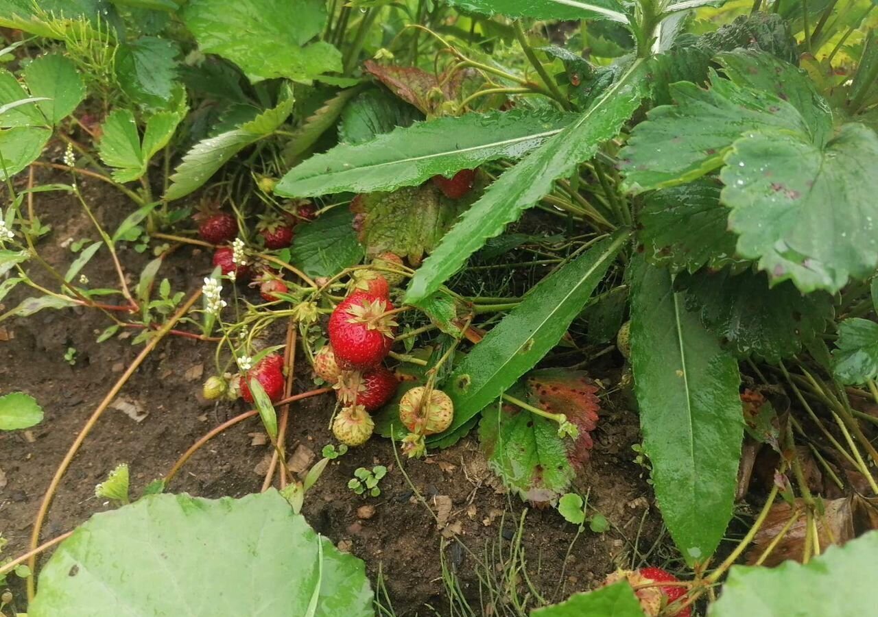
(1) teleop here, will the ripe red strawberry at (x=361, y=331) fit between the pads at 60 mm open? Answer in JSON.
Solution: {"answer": true}
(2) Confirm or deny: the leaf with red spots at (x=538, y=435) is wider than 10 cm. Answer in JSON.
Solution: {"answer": false}
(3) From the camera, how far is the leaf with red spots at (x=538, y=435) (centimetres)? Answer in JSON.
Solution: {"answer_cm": 35.5}
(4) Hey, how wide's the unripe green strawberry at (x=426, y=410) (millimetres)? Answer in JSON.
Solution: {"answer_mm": 23}
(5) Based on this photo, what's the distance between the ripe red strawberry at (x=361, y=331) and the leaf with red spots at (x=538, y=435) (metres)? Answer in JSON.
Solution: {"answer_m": 0.089}
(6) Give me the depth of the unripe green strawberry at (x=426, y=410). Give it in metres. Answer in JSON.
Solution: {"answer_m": 0.348}
